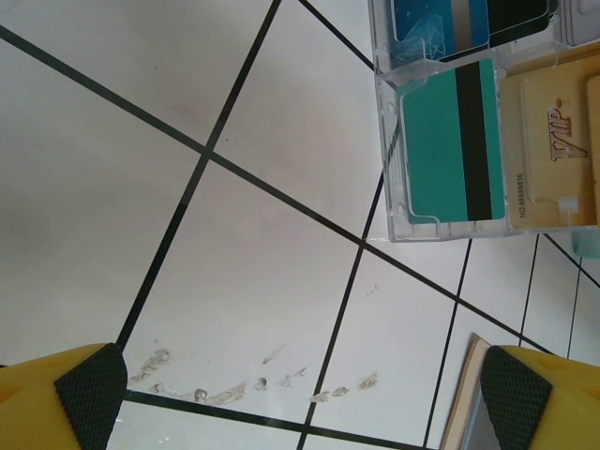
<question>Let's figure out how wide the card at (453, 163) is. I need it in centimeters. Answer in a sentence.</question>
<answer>The card at (453, 163) is roughly 5.0 centimeters across.</answer>
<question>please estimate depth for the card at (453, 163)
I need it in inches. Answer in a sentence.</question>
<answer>The estimated depth of the card at (453, 163) from the camera is 8.1 inches.</answer>
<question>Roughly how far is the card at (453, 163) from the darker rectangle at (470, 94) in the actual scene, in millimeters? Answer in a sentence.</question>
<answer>The distance of the card at (453, 163) from the darker rectangle at (470, 94) is about 38 millimeters.</answer>
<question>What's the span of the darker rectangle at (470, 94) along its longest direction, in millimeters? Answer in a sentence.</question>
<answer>Along its longest axis, the darker rectangle at (470, 94) measures 84 millimeters.</answer>
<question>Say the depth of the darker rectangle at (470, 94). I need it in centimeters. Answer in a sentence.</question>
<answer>The darker rectangle at (470, 94) lies at roughly 19.9 centimeters from the camera.</answer>
